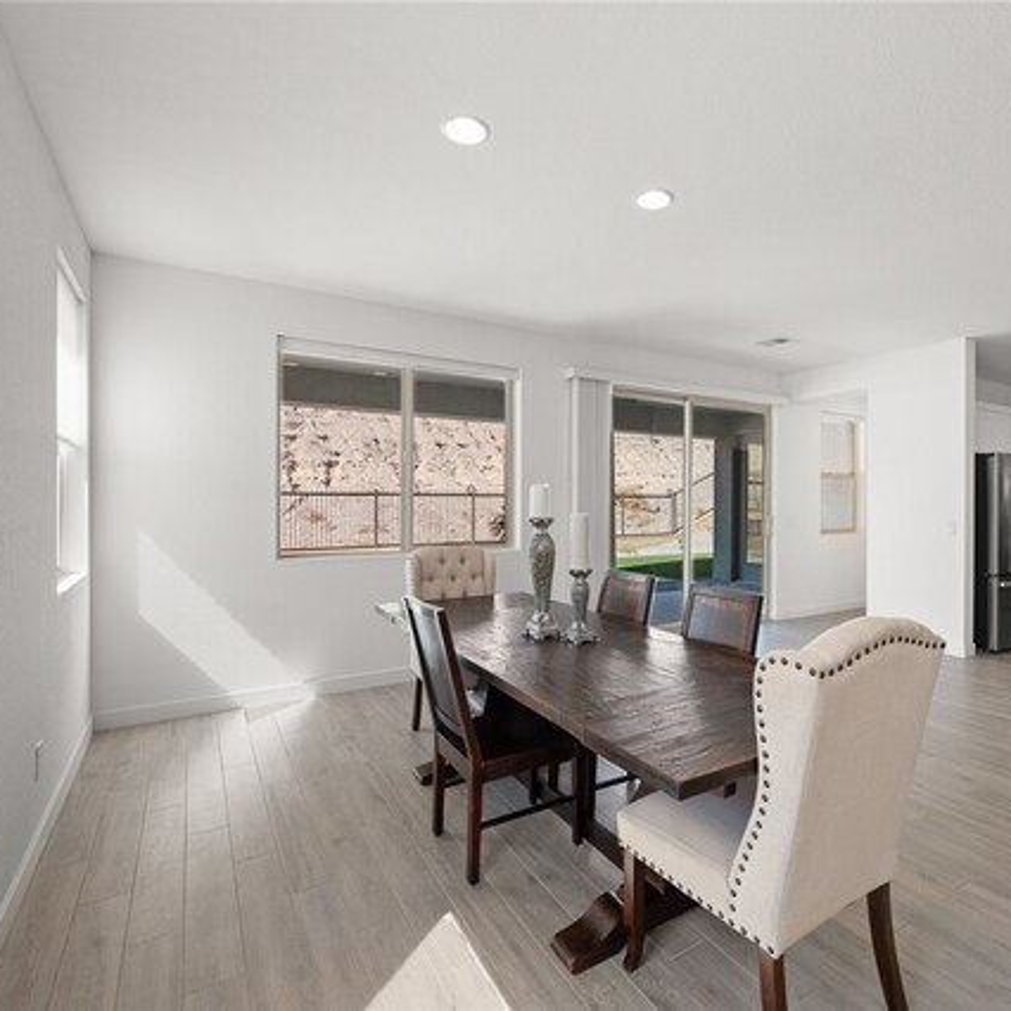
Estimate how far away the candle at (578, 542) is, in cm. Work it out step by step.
Endpoints: (577, 511), (580, 574)
Real span: about 24.1 cm
Span in pixels = sqrt((580 - 577)^2 + (574 - 511)^2) = 63 px
Focal length: about 630 px
Depth = focal length * real span / span in pixels = 630 * 24.1 / 63 = 241.0 cm
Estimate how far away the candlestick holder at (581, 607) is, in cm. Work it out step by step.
Endpoints: (580, 569), (580, 645)
Real span: about 31.4 cm
Span in pixels = 645 - 569 = 76 px
Depth = focal length * real span / span in pixels = 630 * 31.4 / 76 = 260.3 cm
